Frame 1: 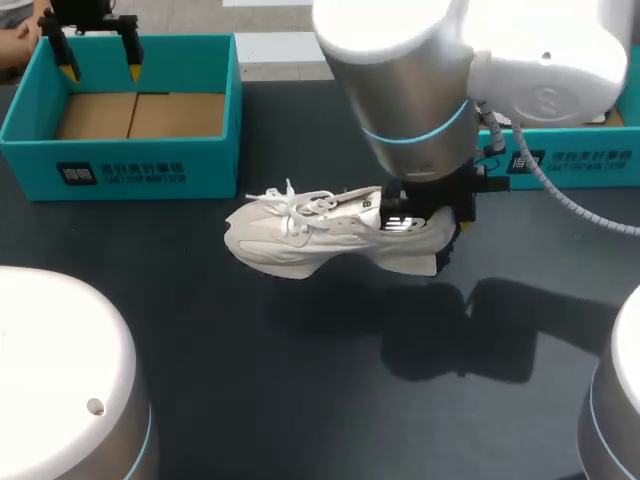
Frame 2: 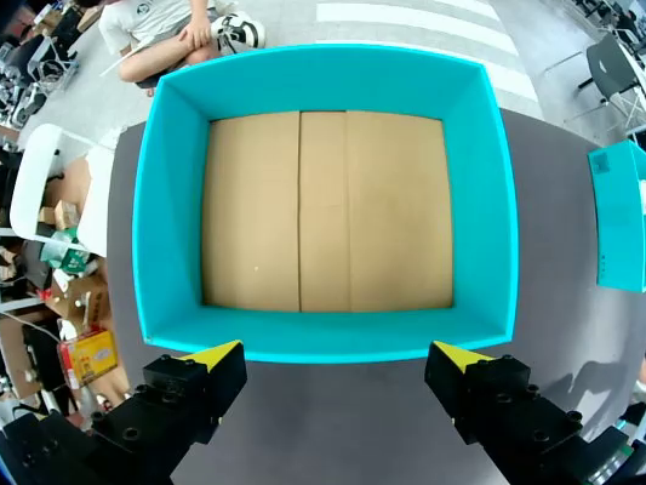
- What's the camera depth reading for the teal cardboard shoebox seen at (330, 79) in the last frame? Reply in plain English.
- It's 260 mm away.
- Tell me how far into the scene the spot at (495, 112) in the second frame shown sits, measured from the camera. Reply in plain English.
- About 194 mm from the camera.
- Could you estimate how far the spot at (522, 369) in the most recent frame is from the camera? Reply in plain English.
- 56 mm or so.
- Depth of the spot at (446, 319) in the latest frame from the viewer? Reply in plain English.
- Around 267 mm.
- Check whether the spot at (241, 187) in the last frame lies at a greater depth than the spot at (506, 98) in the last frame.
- nope
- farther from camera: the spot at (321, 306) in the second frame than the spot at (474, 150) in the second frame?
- yep
